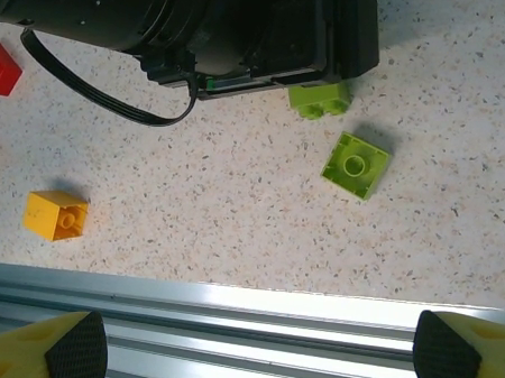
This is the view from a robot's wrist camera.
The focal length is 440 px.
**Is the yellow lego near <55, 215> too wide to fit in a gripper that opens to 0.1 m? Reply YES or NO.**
NO

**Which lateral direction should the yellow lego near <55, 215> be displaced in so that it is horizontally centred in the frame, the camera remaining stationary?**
right

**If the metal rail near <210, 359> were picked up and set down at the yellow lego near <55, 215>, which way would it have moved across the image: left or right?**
left

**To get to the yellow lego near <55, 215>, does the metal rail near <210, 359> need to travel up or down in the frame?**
up

